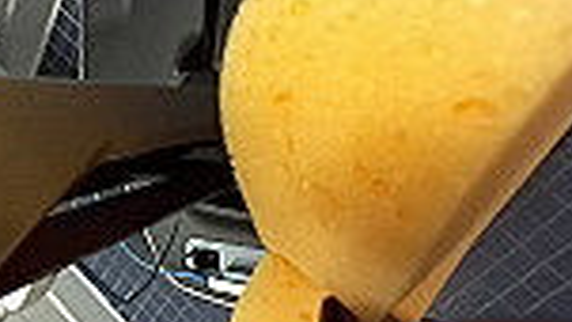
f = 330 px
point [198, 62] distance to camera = 45 centimetres
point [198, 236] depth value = 46 centimetres
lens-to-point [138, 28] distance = 48 centimetres
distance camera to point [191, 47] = 44 centimetres
